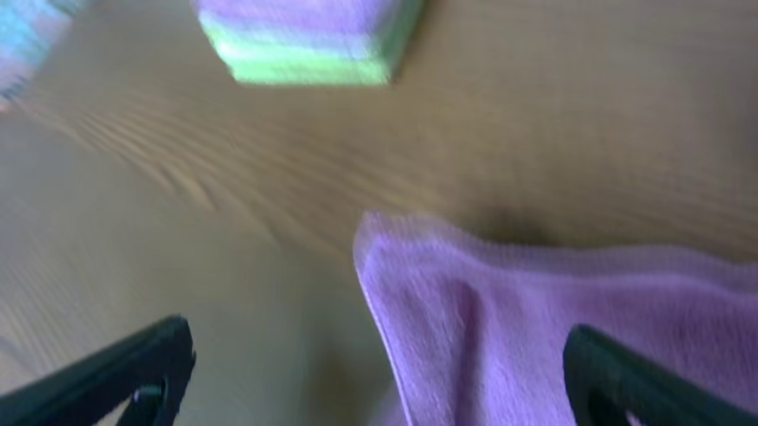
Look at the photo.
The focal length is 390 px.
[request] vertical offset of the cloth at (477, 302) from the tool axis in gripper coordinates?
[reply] 44 mm down
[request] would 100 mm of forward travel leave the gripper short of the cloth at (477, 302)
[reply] No
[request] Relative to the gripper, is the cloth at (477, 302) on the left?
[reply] No
